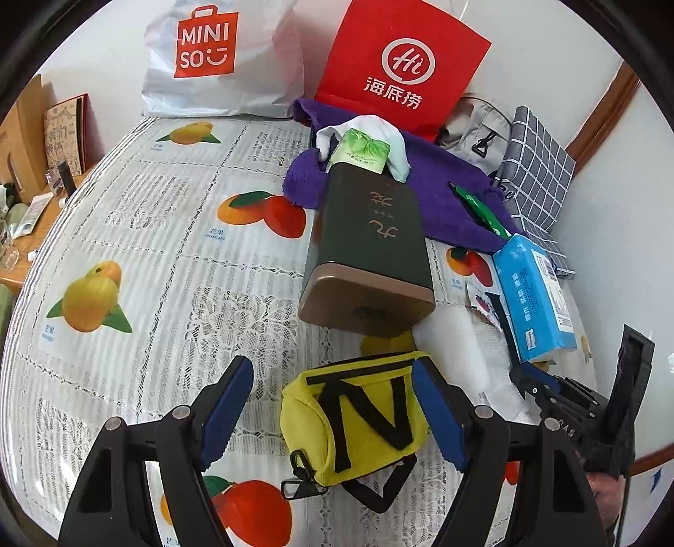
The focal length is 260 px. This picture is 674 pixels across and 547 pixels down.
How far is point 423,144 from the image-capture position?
37.2 cm

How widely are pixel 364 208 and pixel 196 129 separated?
0.271 metres

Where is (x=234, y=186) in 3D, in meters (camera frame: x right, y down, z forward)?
(-0.098, -0.106, 0.230)

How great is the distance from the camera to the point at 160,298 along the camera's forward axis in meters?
0.157

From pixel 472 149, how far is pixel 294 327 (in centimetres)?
46.9

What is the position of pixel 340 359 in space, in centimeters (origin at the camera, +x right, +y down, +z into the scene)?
(0.5, 4.8, 18.1)

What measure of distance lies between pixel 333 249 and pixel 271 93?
0.961 ft

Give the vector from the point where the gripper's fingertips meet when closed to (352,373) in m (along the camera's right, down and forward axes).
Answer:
(0.012, 0.014, 0.022)

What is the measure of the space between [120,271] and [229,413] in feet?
0.523

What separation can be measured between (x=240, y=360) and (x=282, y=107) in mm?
358

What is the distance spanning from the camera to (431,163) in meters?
0.388

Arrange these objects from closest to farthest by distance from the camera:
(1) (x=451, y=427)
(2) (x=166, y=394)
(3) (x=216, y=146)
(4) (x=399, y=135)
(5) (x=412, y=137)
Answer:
(1) (x=451, y=427)
(2) (x=166, y=394)
(3) (x=216, y=146)
(4) (x=399, y=135)
(5) (x=412, y=137)

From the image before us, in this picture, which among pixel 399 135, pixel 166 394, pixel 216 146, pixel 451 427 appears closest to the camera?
pixel 451 427

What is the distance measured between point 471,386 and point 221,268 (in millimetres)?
213

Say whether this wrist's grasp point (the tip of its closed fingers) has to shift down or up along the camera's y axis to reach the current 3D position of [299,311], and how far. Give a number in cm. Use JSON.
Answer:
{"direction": "up", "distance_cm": 2.2}

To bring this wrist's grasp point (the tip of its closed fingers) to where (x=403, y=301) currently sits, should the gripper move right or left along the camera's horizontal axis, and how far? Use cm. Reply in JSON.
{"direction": "right", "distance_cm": 4.3}

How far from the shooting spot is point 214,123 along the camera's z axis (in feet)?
0.902

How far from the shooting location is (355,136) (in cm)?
25.8

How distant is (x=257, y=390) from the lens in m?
0.152

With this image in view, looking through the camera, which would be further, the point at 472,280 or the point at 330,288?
the point at 472,280

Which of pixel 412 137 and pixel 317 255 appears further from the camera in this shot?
pixel 412 137

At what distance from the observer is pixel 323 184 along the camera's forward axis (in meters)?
0.221

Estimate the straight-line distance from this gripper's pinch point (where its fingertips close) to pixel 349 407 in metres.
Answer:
0.039

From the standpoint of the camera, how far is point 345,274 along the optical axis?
14.1cm

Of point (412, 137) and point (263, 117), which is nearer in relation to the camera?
point (263, 117)

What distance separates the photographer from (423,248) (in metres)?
0.172

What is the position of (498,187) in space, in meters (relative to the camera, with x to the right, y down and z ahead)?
(0.308, -0.196, 0.383)
